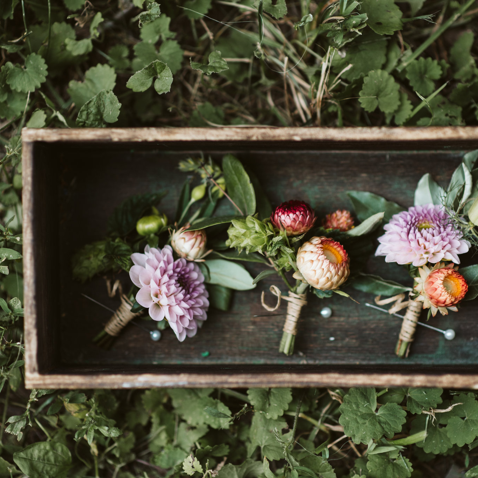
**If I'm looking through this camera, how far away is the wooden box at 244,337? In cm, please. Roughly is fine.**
28 centimeters

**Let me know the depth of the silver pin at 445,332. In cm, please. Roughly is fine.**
28 centimeters

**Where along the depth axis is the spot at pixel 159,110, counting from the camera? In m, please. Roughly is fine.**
0.31 meters

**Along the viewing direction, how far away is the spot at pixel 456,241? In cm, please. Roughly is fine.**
26 centimeters

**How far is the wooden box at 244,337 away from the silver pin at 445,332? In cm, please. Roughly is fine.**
10 centimeters

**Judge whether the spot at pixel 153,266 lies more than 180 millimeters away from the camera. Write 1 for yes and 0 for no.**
1

